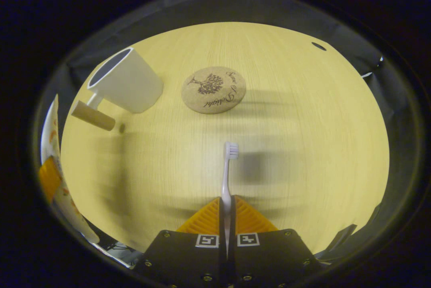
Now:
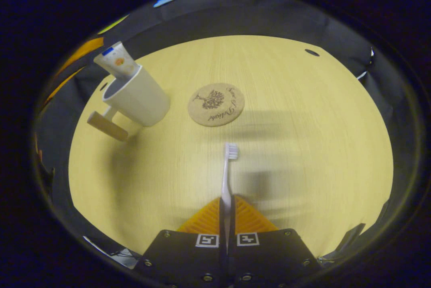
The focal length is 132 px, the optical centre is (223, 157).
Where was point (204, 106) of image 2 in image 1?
[200, 90]
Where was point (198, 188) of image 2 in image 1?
[192, 182]
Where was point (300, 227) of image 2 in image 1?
[296, 225]
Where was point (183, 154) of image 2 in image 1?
[175, 144]
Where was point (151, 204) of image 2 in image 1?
[142, 198]
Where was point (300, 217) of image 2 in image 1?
[296, 215]
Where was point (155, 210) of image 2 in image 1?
[147, 205]
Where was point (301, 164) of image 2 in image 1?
[302, 160]
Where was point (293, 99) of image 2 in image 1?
[298, 90]
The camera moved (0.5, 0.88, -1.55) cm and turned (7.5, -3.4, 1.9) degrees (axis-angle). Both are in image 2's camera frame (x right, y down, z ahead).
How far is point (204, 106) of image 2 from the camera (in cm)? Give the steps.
In image 1: (200, 90)
Lens distortion: too large to triangulate
Depth ≈ 17.7 cm
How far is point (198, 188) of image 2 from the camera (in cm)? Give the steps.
In image 1: (192, 182)
Lens distortion: too large to triangulate
Depth ≈ 15.8 cm
